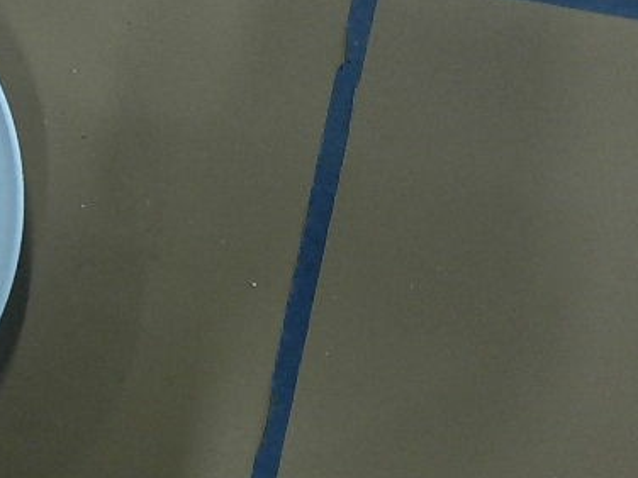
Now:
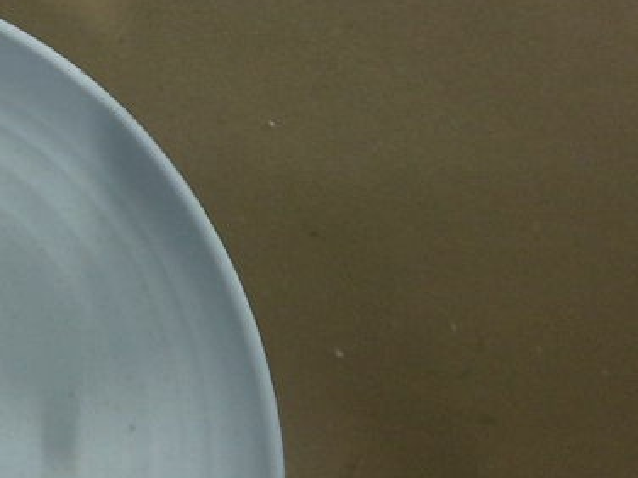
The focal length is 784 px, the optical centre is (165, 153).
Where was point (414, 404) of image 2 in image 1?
[118, 241]
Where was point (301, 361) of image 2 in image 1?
[61, 207]
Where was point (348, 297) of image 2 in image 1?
[95, 176]
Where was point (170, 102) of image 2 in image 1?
[19, 47]
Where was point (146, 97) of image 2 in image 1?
[6, 41]
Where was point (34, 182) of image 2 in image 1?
out of view
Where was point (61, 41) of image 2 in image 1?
out of view
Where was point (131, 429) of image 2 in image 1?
out of view
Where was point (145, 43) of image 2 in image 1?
[12, 9]
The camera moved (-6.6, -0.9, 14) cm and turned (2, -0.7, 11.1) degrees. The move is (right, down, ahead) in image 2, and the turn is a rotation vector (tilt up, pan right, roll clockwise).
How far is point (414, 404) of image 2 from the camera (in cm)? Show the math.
Same point in image 1: (118, 241)
Lens distortion: small
Without the rotation = (118, 241) rotated by (-2, 0.7, -11.1) degrees = (148, 275)
Parallax in x = 148 - 414 = -266 px
Pixels from centre = 148 - 165 = -17 px
Depth = (focal length · move right - pixels from centre · move ahead) / parallax = (784 · (-6.6) - (-17) · 14) / (-266) = (-5174.4 - (-238)) / (-266) = -4936.4 / (-266) = 18.6 cm
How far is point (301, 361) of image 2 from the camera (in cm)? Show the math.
Same point in image 1: (61, 207)
Lens distortion: small
Without the rotation = (61, 207) rotated by (-2, 0.7, -11.1) degrees = (85, 252)
Parallax in x = 85 - 301 = -216 px
Pixels from centre = 85 - 165 = -80 px
Depth = (focal length · move right - pixels from centre · move ahead) / parallax = (784 · (-6.6) - (-80) · 14) / (-216) = (-5174.4 - (-1120)) / (-216) = -4054.4 / (-216) = 18.8 cm
